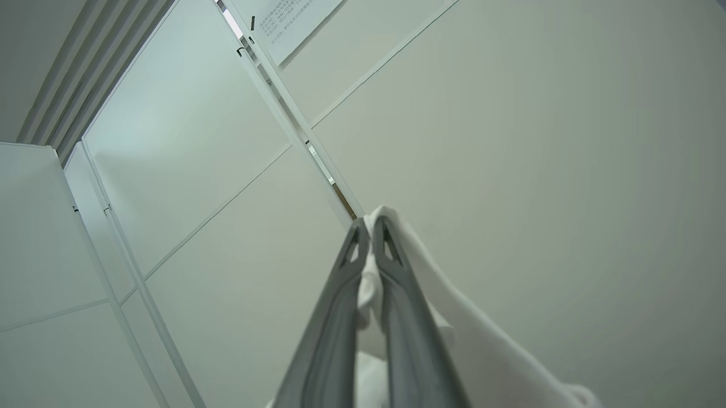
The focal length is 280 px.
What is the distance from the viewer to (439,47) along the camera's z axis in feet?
1.94

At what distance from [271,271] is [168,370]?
595 millimetres

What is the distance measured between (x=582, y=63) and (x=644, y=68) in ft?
0.33

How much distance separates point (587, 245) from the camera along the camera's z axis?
530 millimetres

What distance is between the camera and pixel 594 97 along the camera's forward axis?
1.661ft

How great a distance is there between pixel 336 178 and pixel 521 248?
0.44m

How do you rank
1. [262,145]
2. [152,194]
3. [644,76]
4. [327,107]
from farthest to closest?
1. [152,194]
2. [262,145]
3. [327,107]
4. [644,76]

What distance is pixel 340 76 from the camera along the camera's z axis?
67.3cm

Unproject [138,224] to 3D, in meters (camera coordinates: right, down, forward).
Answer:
(-0.779, 0.074, 0.964)

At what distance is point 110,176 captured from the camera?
100.4 centimetres

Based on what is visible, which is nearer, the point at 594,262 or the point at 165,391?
the point at 594,262

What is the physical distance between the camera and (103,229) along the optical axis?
3.399 ft

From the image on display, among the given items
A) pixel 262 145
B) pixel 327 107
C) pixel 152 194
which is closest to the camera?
pixel 327 107

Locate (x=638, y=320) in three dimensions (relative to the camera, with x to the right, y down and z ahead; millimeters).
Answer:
(532, 223, 507)

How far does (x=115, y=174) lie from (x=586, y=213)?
141.2 centimetres

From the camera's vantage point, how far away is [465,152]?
1.939 ft

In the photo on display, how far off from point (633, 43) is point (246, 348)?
45.51 inches

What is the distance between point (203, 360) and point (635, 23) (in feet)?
4.50

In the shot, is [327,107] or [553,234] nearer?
[553,234]

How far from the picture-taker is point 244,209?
2.624ft

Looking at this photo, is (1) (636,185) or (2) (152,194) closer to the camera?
(1) (636,185)

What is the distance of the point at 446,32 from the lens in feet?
1.92

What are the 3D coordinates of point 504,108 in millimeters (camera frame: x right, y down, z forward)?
(291, -193, 560)
